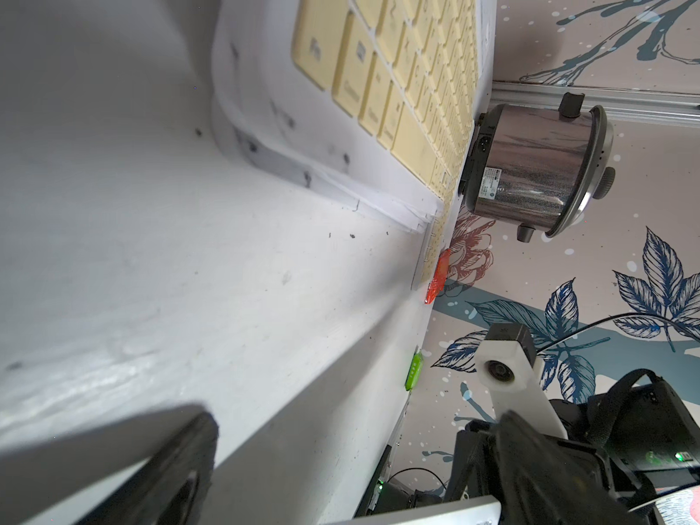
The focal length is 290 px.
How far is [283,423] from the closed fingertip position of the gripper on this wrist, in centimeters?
6.4

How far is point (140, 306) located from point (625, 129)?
0.838 meters

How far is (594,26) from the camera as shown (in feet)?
1.456

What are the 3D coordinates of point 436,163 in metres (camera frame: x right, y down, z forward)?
(0.056, -0.060, 0.188)

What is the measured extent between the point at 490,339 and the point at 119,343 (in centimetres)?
23.5

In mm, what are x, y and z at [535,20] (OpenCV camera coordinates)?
(299, -365, 462)

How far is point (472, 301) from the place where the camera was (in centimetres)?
72.9

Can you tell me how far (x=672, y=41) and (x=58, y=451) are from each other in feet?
2.461

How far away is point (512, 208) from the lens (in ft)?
1.632

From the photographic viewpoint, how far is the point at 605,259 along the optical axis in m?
0.606

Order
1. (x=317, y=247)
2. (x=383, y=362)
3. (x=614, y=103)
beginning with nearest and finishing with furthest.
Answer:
1. (x=317, y=247)
2. (x=383, y=362)
3. (x=614, y=103)

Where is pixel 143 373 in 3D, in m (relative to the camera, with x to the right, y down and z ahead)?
(-0.049, 0.024, 0.071)

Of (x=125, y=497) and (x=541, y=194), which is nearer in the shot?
(x=125, y=497)

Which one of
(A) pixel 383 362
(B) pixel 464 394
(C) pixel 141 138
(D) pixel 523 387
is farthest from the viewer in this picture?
(B) pixel 464 394

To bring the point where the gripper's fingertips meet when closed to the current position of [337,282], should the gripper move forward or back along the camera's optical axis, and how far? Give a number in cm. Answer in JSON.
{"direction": "forward", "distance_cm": 6.2}

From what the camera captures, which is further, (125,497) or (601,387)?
(601,387)

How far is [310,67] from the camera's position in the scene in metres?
0.059

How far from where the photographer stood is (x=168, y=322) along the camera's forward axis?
0.073m

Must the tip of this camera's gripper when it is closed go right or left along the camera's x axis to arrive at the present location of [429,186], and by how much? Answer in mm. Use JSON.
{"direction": "right", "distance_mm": 50}

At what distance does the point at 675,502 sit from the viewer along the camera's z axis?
581 mm

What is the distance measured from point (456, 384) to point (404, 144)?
2.502 ft

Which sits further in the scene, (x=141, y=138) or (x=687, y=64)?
(x=687, y=64)

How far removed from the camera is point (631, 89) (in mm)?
563

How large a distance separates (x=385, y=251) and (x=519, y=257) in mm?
583

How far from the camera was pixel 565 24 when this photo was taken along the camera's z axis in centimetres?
45.6

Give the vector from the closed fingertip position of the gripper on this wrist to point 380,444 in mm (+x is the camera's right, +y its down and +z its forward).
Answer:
(50, 233, 398)

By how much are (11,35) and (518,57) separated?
0.729 m
